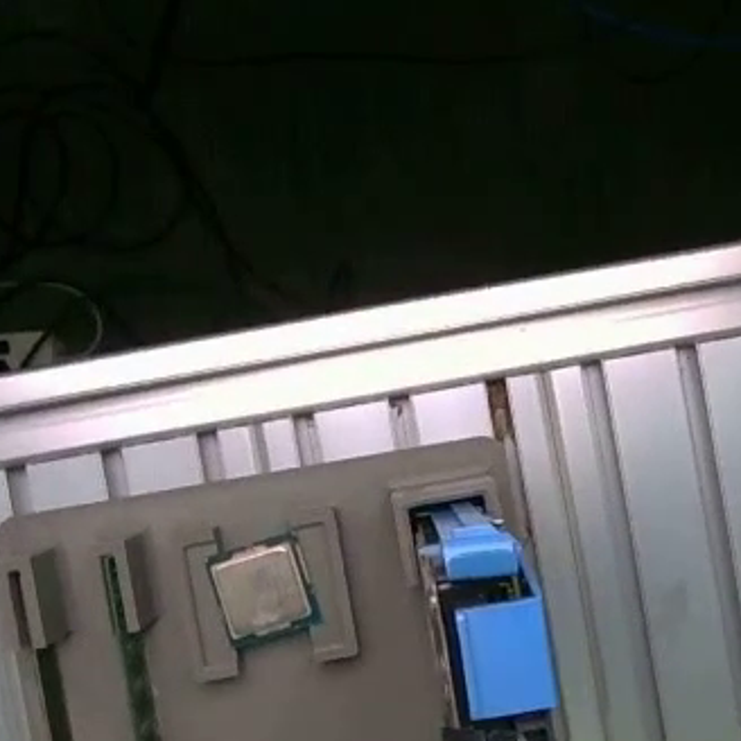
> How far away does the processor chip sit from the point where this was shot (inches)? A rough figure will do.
14 inches
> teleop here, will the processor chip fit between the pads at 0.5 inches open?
nope
